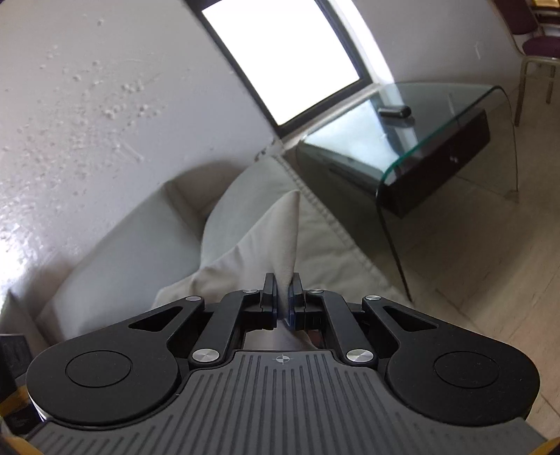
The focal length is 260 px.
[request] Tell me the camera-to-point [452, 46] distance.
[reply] 82.2 centimeters
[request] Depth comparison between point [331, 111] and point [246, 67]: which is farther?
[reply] point [331, 111]
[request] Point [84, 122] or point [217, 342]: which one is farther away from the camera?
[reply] point [84, 122]
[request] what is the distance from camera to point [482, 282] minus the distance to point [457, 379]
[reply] 52.8 centimeters
